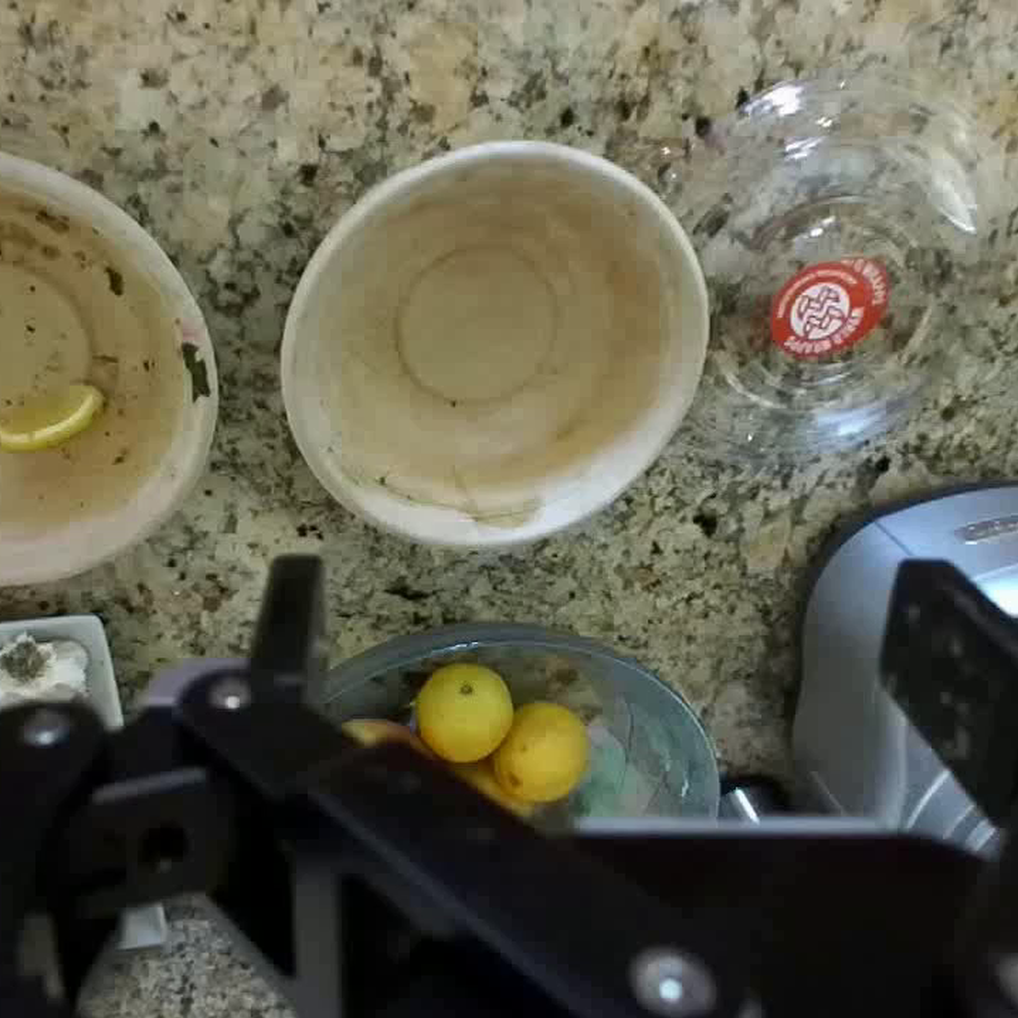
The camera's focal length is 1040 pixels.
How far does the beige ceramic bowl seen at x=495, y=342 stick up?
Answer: 2.2 inches.
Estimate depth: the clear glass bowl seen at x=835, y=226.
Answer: 21.3 inches.
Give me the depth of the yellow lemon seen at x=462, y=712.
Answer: 23.1 inches.
